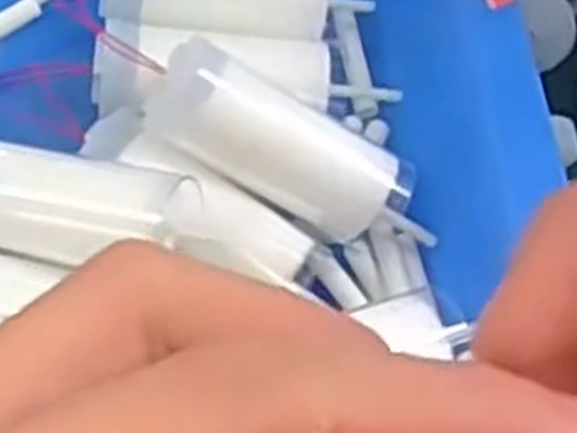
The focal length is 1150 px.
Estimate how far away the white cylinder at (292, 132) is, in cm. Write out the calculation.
Opposite edges: (161, 76), (386, 212)
True size ≈ 5.1 cm
Size in the image = √((386 - 161)² + (212 - 76)²) = 263 px
Depth = focal length × true size / size in the image = 1150 × 5.1 / 263 = 22.3 cm
